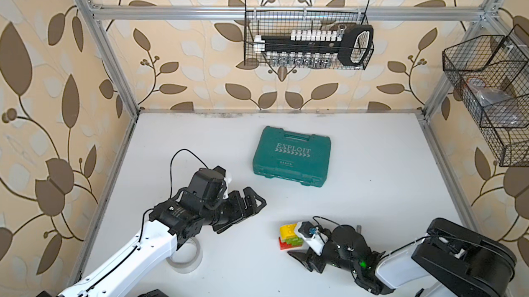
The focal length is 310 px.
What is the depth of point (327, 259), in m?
0.776
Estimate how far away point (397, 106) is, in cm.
124.6
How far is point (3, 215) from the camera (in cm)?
65.5
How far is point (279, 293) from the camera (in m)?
0.819
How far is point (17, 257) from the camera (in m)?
0.691
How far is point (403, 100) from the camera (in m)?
1.212
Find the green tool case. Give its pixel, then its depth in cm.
(305, 158), 103.2 cm
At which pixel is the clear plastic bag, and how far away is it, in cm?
(501, 107), 71.2 cm
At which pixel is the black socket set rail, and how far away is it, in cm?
(351, 44), 85.2 cm
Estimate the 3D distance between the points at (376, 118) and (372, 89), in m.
0.114
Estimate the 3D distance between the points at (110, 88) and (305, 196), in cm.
79.7
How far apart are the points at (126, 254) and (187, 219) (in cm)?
11.5
